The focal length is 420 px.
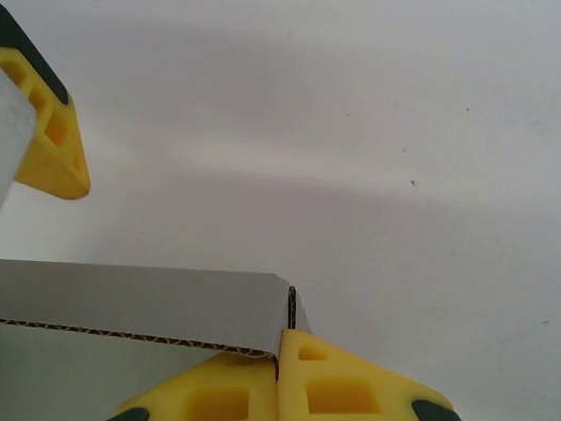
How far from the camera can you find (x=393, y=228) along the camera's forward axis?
0.712 ft

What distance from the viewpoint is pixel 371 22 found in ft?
0.885

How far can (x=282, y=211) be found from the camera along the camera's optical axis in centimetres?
22.8

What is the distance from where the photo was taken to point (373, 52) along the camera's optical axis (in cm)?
26.1

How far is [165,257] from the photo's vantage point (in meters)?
0.227

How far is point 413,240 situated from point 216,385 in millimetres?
162

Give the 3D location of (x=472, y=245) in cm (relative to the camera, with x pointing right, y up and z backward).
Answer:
(9.4, -1.7, -20.9)

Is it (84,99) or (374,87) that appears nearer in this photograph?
(374,87)

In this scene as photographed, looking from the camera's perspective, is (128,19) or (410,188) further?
(128,19)

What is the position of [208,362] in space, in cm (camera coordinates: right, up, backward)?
(-1.4, -2.9, -8.0)

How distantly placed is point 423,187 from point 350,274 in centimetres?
6.1

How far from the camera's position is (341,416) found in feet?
0.203

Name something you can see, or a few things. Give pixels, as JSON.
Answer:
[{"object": "grey wall", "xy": [124, 305]}]

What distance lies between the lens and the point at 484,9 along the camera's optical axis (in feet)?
0.859

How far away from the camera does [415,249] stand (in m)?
0.211

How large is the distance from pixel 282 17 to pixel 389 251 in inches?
6.91

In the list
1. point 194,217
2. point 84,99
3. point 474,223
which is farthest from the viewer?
point 84,99

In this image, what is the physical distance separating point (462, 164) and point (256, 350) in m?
0.185
